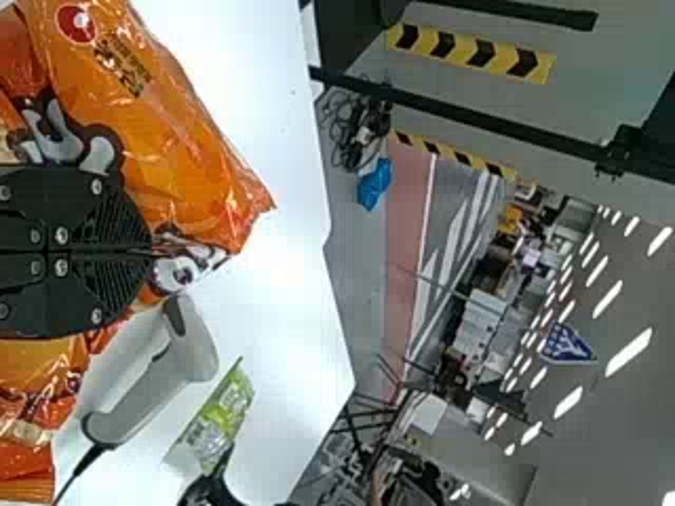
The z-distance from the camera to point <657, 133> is 1.38 m.
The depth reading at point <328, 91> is 2.14 m.
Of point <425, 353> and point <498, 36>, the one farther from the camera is point <425, 353>.
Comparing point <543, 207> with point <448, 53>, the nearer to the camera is point <448, 53>.
